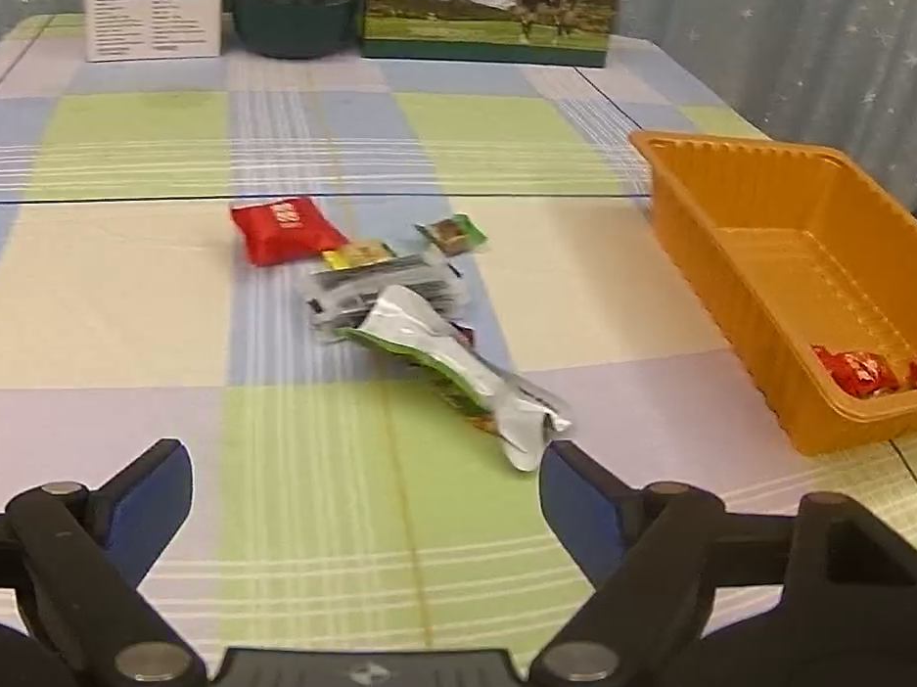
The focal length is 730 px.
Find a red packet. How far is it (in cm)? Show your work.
Location: (284, 230)
Endpoints: (285, 199), (295, 263)
Apparent size = √((295 − 285)² + (263 − 199)²) = 65 px
Actual size ≈ 3.9 cm
Depth = focal length × actual size / apparent size = 730 × 3.9 / 65 = 43.8 cm
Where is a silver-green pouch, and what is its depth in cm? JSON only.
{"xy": [455, 375], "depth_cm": 33.5}
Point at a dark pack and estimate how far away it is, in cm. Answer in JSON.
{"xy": [382, 287], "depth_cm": 38.8}
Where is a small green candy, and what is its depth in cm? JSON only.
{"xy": [454, 233], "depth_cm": 45.5}
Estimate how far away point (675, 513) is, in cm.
8.8
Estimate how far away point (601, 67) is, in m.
0.765
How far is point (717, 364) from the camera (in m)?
0.393
